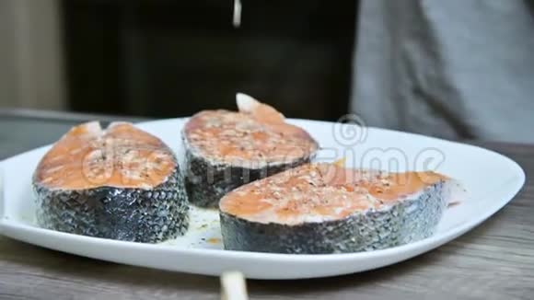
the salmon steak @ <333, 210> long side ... 0.13 metres
